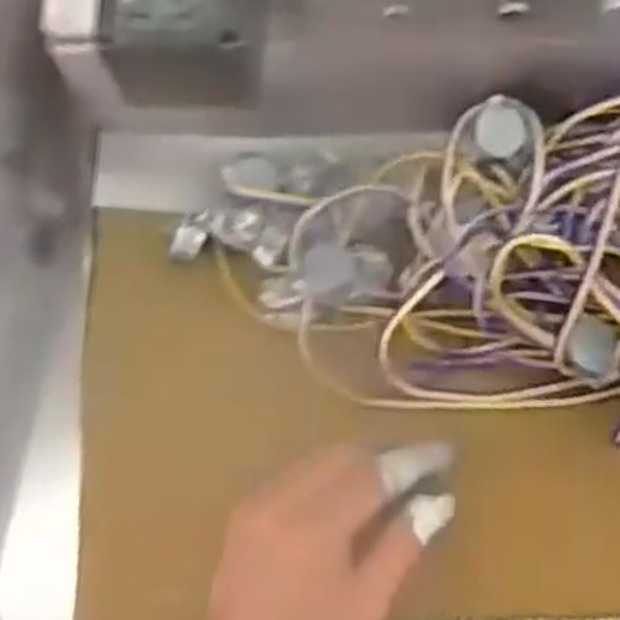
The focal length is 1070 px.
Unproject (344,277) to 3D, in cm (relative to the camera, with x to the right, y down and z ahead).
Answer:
(1.5, -1.5, 47.9)

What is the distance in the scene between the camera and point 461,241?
0.477 metres

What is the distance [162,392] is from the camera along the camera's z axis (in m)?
0.521

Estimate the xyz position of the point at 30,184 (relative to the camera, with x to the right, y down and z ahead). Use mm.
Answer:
(-146, -66, 563)

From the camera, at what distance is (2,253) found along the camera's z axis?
1.821 ft

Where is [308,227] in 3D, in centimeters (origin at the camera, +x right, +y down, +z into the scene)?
(-0.1, -4.0, 50.9)

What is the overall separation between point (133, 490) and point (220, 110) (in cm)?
18.6

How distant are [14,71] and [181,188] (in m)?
0.096

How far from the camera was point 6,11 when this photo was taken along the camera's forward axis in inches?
18.78

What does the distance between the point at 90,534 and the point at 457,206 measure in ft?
0.727

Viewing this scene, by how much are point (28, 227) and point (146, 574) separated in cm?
19.0

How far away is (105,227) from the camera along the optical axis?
0.521 m

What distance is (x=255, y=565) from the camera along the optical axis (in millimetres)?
474

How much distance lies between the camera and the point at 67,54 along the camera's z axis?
1.459 ft

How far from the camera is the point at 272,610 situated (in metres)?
0.467

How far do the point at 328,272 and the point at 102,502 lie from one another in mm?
149

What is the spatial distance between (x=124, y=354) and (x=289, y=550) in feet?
0.398

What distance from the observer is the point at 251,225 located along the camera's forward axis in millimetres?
515
